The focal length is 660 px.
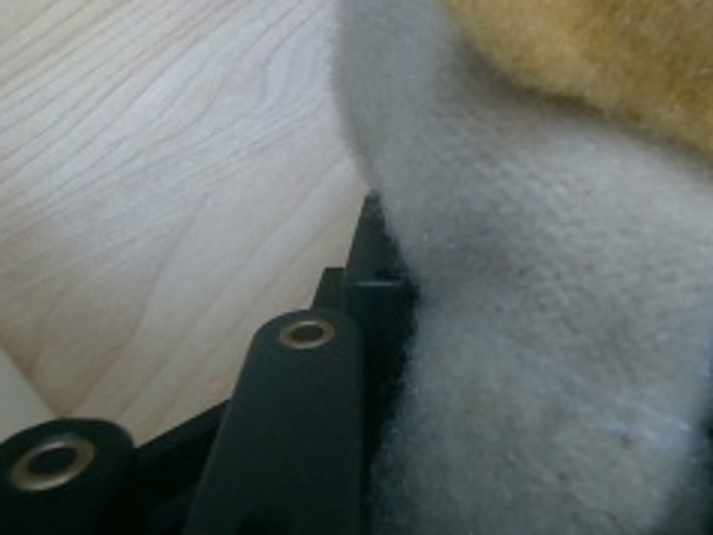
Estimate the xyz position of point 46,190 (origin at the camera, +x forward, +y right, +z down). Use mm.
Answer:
(210, -91, -23)

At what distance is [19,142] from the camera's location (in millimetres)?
212

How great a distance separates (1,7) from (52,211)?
71 millimetres

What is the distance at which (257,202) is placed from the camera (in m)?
0.210

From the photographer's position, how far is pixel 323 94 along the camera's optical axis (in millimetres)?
218

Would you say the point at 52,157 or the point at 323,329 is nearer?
the point at 323,329

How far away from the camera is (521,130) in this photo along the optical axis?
0.061 meters

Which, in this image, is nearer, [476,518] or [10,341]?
[476,518]

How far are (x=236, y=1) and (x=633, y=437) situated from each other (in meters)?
0.206

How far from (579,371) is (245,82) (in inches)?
7.15

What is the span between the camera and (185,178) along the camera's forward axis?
21.1cm

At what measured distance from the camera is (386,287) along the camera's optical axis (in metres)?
0.084

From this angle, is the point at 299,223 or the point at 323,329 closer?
the point at 323,329

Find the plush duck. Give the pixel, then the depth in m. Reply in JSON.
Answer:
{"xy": [567, 278], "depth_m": 0.060}

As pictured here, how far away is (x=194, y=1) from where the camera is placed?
223mm

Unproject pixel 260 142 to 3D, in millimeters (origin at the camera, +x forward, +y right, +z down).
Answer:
(214, -30, -40)

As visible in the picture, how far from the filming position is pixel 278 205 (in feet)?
0.689
